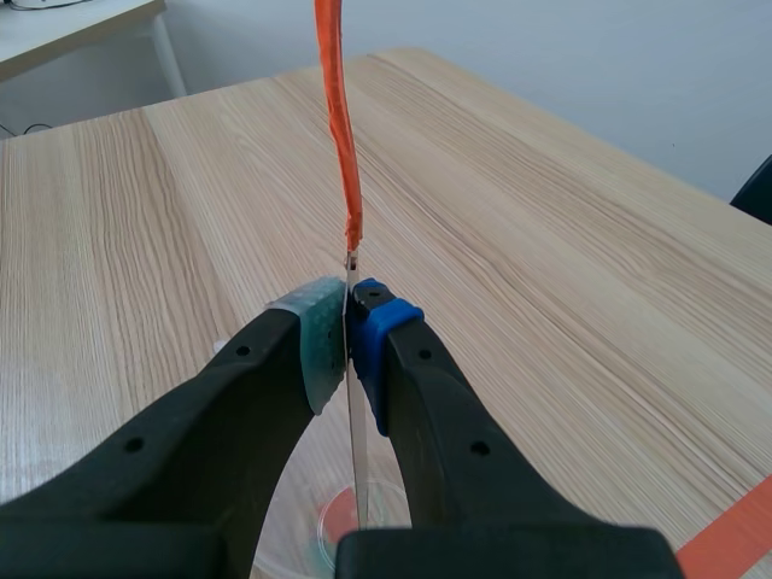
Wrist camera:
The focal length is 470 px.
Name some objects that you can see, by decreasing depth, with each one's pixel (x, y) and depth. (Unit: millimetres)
clear plastic container: [313, 504], 234 mm
red tape strip: [737, 539], 216 mm

